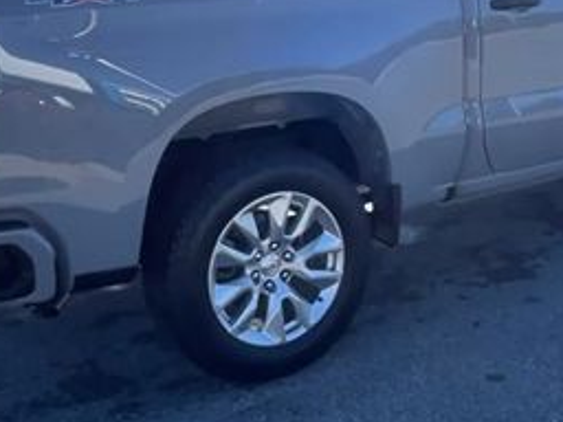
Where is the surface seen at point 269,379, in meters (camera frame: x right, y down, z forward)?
(-0.04, 0.64, 3.34)

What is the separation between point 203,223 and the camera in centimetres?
310

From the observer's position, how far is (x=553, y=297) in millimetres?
3884

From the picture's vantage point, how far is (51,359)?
369 centimetres

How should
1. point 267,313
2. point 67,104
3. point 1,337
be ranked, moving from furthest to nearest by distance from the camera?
1. point 1,337
2. point 267,313
3. point 67,104

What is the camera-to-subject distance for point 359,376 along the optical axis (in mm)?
3347

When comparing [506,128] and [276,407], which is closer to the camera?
[276,407]

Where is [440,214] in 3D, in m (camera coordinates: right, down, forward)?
(0.97, 0.02, 5.13)

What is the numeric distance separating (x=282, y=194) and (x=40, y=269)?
924 mm

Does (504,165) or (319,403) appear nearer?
(319,403)

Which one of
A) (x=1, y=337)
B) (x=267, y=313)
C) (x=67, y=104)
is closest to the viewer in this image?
(x=67, y=104)

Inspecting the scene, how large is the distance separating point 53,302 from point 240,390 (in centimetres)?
79

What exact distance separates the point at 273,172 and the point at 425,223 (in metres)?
2.01

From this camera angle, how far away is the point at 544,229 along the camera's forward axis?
472 cm

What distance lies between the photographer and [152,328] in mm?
3888

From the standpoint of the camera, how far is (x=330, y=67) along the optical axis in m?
3.22

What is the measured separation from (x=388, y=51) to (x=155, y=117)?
1.01m

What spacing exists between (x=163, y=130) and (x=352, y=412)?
1205 millimetres

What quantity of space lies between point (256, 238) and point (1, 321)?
5.02 ft

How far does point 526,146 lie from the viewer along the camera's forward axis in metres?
3.89

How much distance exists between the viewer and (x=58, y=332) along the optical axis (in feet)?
12.9

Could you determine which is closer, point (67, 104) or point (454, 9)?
point (67, 104)

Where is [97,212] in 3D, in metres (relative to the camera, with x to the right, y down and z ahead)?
(-0.63, 0.00, 2.97)
